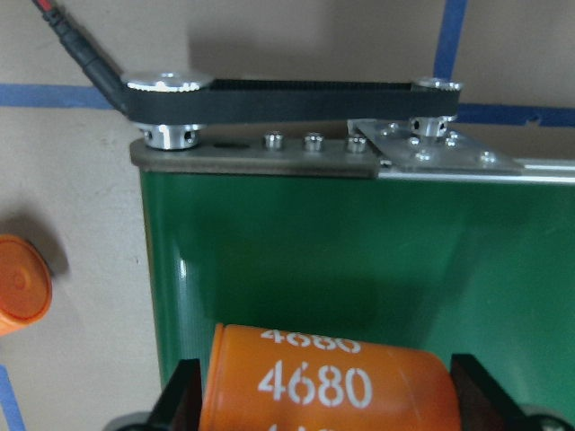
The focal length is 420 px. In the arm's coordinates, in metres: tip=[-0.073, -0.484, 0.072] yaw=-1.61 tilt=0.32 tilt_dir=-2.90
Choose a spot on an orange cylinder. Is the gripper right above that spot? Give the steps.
Orange cylinder: at (328, 387)
Where the gripper would land: (317, 345)
Error right in the picture ≈ -0.003 m
Error up in the picture ≈ 0.018 m (measured in the arm's xy plane; from this camera angle, the point appears below the landing spot)
Picture right, in the arm's axes = (cos(yaw), sin(yaw)) = (cos(-1.61), sin(-1.61)) = (-0.039, -0.999)
Picture up, in the arm's axes = (-sin(yaw), cos(yaw)) = (0.999, -0.039)
Move = error right × picture right + error up × picture up = -0.003 × (-0.039, -0.999) + 0.018 × (0.999, -0.039) = (0.018, 0.002) m
New position = tip + move = (-0.073, -0.484) + (0.018, 0.002) = (-0.055, -0.482) m
Distance to move = √(0.018² + 0.002²) = 0.018 m
Lined up (within 0.02 m)? 0.018 < 0.02, so yes
